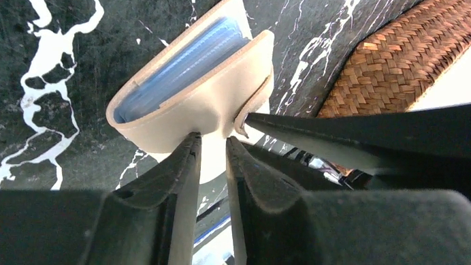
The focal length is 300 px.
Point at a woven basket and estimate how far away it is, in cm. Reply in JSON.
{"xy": [398, 60], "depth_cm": 29.2}
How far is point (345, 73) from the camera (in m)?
0.33
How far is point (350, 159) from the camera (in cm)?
13.3
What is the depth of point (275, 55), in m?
0.20
